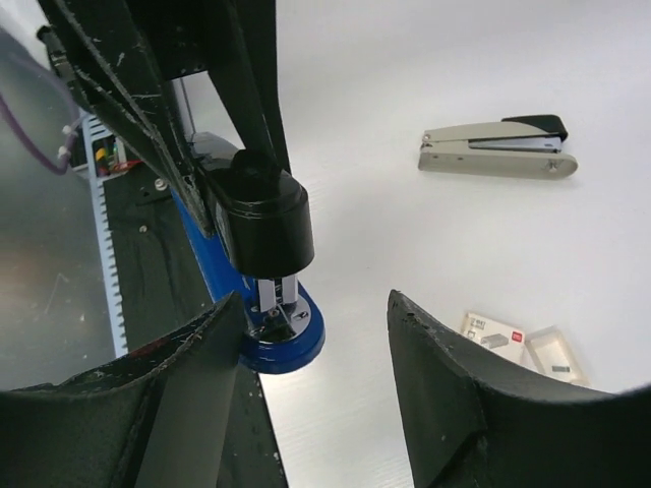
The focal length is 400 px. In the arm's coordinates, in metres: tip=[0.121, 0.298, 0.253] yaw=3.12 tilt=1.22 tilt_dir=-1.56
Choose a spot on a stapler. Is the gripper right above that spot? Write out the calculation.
Stapler: at (516, 146)
Spot straight below the gripper: (315, 301)
Gap right in the image ≈ 0.187 m
Gap up in the image ≈ 0.202 m
Image right, in the arm's axes = (cos(yaw), sin(yaw)) = (cos(3.12), sin(3.12)) = (-1.000, 0.022)
Image up, in the arm's axes = (-sin(yaw), cos(yaw)) = (-0.022, -1.000)
Move = gap right × image right + gap up × image up = 0.187 × (-1.000, 0.022) + 0.202 × (-0.022, -1.000) = (-0.191, -0.198) m
Target = tip + move = (0.121, 0.298) + (-0.191, -0.198) = (-0.070, 0.100) m
Length of the move = √((-0.191)² + (-0.198)²) = 0.275 m
Lined up (within 0.02 m)? 0.275 ≥ 0.02, so no
